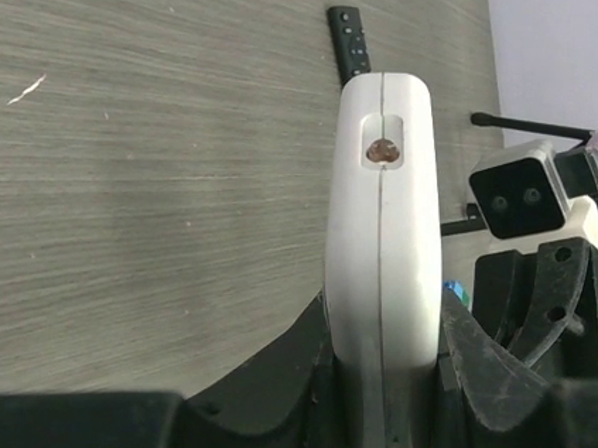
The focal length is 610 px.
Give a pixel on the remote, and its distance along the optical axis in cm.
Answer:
(382, 232), 8.9 cm

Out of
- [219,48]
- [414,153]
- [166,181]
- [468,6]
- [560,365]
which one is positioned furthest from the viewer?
[468,6]

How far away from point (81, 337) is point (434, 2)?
0.562 metres

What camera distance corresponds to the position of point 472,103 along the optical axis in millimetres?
763

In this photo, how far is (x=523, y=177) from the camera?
0.286 metres

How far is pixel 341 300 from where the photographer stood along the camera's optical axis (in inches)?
3.56

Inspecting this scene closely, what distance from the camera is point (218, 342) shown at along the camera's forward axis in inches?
15.58

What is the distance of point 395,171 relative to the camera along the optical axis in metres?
0.094

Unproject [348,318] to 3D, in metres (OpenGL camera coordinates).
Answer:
(0.008, -0.014, -0.091)

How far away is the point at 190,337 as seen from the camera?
1.245 ft

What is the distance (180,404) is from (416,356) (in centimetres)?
6.1

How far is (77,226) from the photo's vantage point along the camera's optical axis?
331 millimetres

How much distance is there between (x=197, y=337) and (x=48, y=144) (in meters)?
0.138

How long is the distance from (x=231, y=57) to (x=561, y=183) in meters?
0.245

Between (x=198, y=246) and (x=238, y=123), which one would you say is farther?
(x=238, y=123)

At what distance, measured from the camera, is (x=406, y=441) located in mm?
100

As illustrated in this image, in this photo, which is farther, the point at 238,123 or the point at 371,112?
the point at 238,123

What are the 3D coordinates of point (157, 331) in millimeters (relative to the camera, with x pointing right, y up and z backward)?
(-78, -61, -363)
